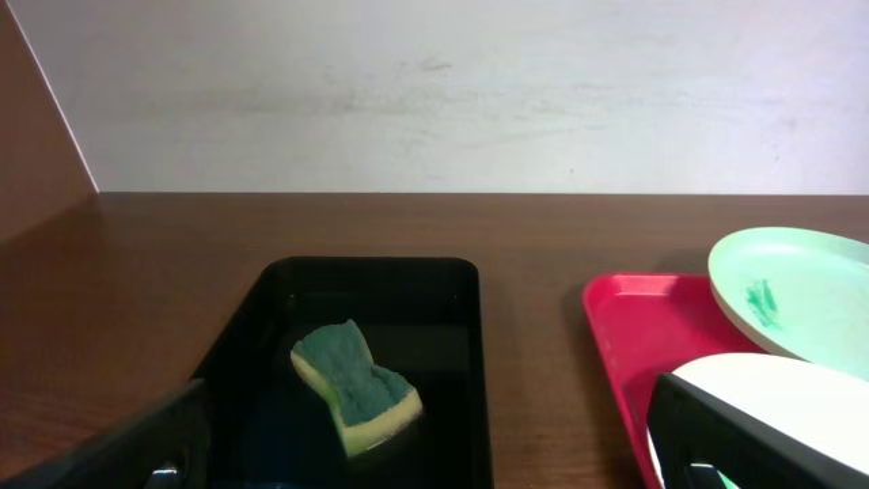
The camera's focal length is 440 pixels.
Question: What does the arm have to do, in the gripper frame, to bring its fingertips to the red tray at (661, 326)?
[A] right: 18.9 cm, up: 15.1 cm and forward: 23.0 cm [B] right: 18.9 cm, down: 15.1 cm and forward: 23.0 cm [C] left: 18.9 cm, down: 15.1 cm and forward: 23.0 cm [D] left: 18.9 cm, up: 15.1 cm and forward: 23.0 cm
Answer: B

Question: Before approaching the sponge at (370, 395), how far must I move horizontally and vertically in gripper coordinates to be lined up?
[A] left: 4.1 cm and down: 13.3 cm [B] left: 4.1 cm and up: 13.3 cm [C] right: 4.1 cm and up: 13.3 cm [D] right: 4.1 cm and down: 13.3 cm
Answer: A

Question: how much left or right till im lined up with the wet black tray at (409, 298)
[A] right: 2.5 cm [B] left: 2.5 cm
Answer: B

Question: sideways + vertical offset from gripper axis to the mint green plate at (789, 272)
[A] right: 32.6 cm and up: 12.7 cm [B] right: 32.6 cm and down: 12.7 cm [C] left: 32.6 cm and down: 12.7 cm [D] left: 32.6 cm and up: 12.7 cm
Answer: B

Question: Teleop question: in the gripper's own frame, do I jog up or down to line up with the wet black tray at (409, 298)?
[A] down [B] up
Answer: A

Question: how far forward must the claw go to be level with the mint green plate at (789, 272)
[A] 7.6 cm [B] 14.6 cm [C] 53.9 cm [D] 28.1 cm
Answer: D

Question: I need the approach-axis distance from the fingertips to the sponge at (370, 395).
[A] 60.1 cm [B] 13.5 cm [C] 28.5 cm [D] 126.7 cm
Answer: B

